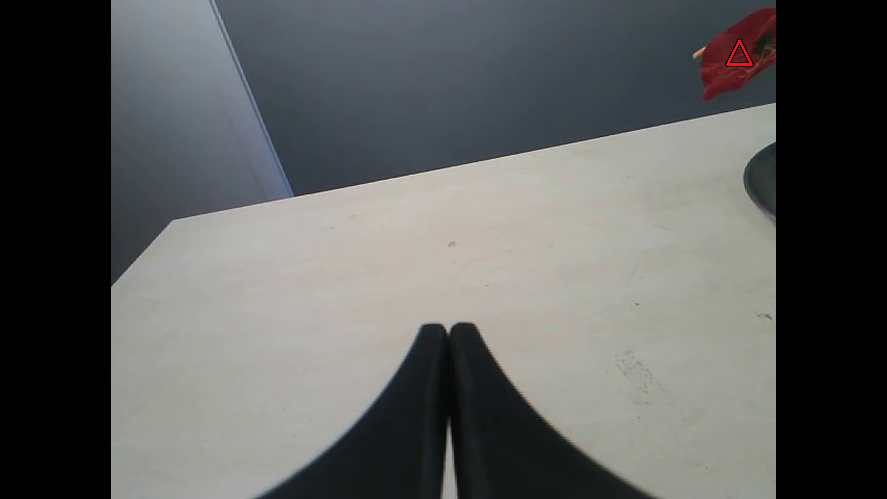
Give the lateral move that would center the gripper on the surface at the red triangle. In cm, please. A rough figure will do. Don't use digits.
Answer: twenty-five centimetres to the right
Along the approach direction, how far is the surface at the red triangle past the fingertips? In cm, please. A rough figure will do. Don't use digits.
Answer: thirty-six centimetres
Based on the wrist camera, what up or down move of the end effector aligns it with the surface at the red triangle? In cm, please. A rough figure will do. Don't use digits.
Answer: six centimetres up
